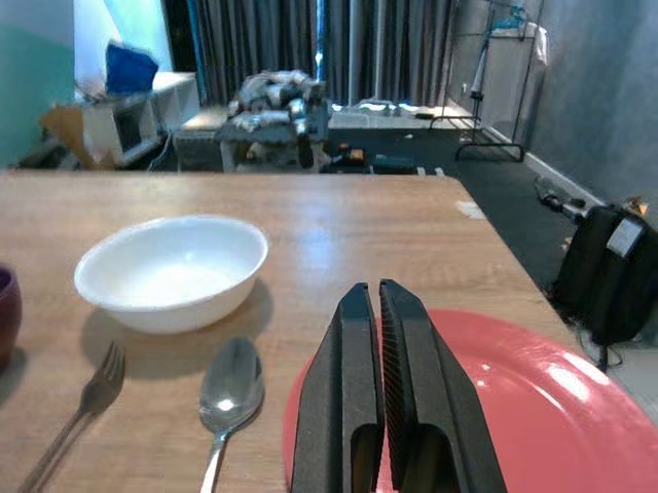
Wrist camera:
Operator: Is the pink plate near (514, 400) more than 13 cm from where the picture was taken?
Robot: Yes
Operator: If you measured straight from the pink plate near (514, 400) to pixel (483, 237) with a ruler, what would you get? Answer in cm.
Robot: 25.0 cm
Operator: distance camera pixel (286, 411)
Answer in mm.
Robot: 256 mm
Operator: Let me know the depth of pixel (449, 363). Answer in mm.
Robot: 77 mm
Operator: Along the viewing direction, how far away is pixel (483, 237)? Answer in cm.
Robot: 47.7 cm
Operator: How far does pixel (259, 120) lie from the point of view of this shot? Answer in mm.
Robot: 1846 mm
